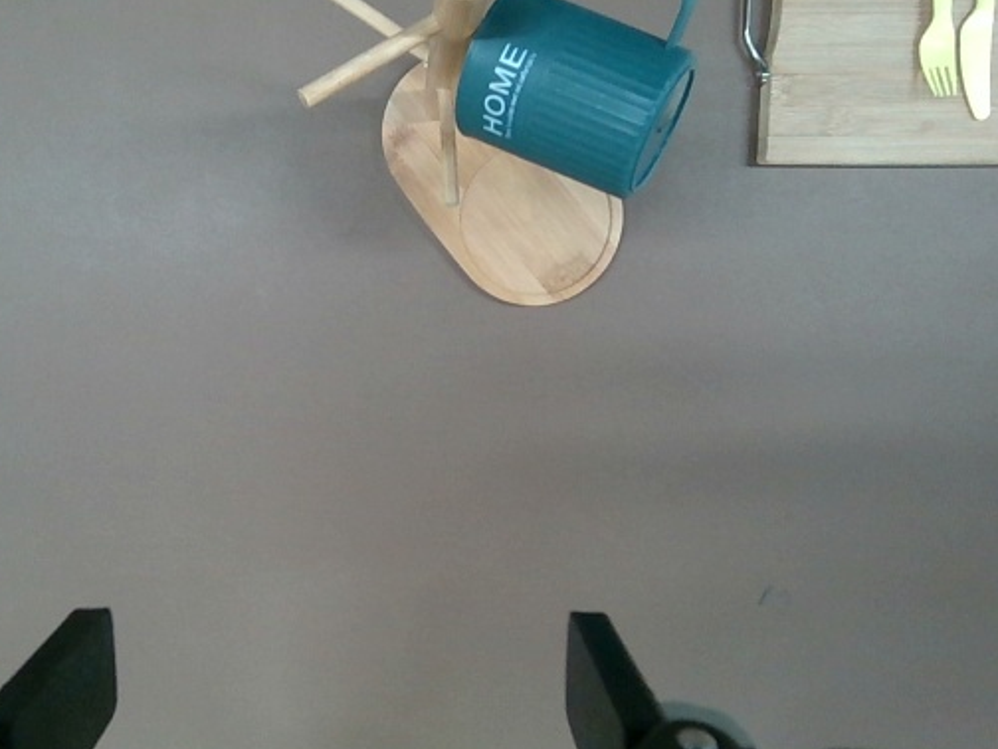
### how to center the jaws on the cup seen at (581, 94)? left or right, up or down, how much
right: 10.1 centimetres and up: 17.3 centimetres

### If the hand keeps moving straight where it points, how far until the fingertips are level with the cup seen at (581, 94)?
approximately 21.2 centimetres

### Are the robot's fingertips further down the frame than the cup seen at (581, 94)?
yes

